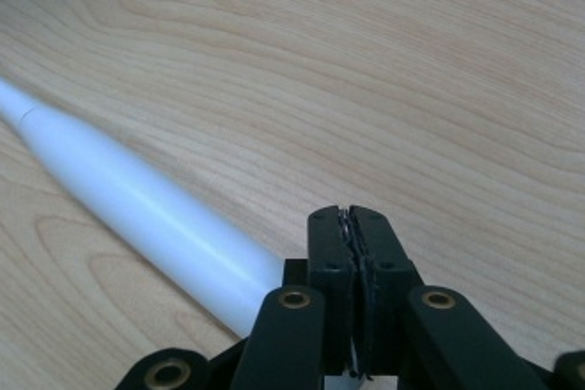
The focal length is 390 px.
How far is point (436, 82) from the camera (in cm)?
16.6
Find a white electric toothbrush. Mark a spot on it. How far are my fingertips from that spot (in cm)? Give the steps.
Where the fingertips would meet: at (341, 234), depth ≈ 11.2 cm
White electric toothbrush: at (132, 208), depth ≈ 12.8 cm
Forward = object depth - fingertip depth = 12.8 - 11.2 = 1.6 cm
Right of the fingertips ≈ -6.8 cm
Down from the fingertips ≈ -0.8 cm
Distance = sqrt(forward^2 + right^2 + down^2) = sqrt(1.6^2 + (-6.8)^2 + (-0.8)^2) = 7.0 cm
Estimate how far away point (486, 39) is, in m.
0.18
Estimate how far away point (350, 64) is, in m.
0.17
